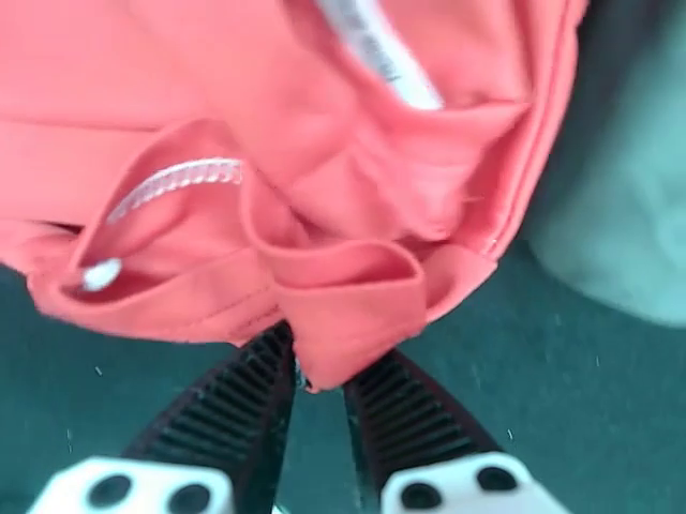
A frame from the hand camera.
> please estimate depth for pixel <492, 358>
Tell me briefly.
17.1 centimetres or so.
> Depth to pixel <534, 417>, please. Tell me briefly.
Close to 18.8 centimetres.
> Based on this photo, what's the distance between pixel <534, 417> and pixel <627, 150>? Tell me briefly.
~12.9 centimetres
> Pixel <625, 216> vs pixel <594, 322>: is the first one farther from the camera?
no
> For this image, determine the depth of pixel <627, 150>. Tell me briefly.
Maybe 9.1 centimetres.
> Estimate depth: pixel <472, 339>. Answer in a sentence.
The depth is 16.7 centimetres.
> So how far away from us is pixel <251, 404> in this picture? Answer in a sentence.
The depth is 9.7 centimetres.
